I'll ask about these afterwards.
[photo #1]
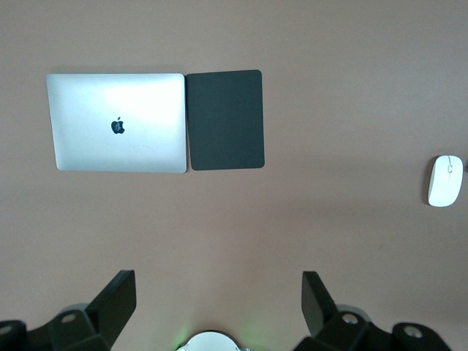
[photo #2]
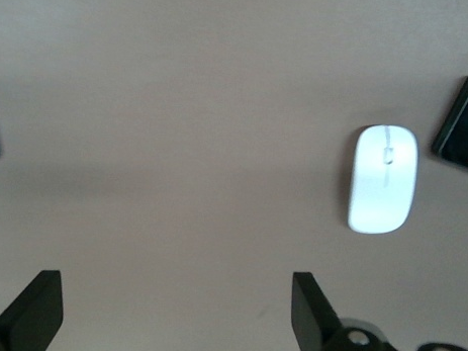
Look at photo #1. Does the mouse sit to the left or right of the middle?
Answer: Right.
